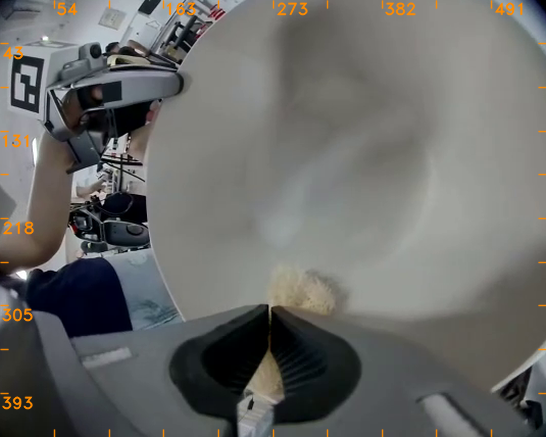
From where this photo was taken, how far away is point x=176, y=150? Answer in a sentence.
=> Point x=176, y=150 has a depth from the camera of 14.1 centimeters.
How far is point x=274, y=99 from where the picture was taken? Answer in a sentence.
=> The distance between the lens and point x=274, y=99 is 13.9 centimeters.
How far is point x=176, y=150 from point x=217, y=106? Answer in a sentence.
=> The Euclidean distance from point x=176, y=150 to point x=217, y=106 measures 6.4 centimeters.
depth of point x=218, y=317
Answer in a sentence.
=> By my estimate, point x=218, y=317 is 7.8 centimeters from the camera.
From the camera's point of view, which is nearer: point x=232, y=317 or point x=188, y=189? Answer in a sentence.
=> Looking at point x=232, y=317 and point x=188, y=189, what sits nearer the lens is point x=232, y=317.
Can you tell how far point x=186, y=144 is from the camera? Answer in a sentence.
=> From the viewpoint of this photo, point x=186, y=144 is 14.3 centimeters away.
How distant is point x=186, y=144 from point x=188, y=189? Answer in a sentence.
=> Going straight from point x=188, y=189 to point x=186, y=144 covers 4.8 centimeters.
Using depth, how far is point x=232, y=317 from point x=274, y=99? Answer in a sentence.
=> The actual distance between point x=232, y=317 and point x=274, y=99 is close to 19.2 centimeters.
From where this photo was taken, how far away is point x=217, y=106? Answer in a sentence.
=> The range from the camera to point x=217, y=106 is 14.0 centimeters.
